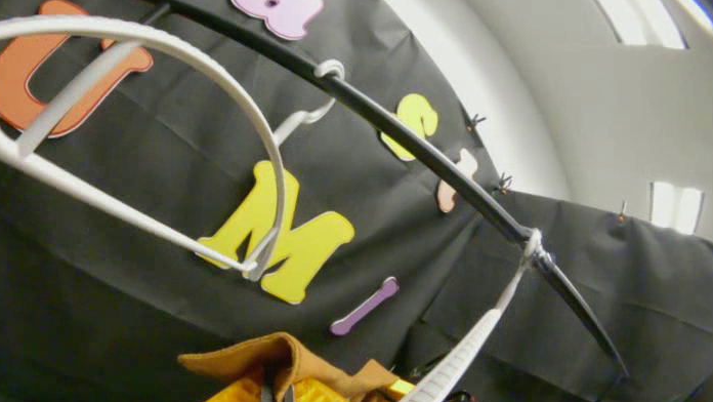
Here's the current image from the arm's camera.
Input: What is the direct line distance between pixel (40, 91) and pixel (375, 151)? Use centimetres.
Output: I'd say 74.3 cm.
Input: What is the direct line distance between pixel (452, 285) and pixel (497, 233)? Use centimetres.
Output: I'd say 28.7 cm.
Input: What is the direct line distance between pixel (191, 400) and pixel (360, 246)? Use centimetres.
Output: I'd say 66.0 cm.
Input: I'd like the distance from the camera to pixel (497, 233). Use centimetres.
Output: 111.0 cm or so.
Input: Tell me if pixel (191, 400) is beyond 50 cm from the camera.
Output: yep
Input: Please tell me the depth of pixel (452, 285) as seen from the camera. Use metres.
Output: Estimated at 1.003 m.
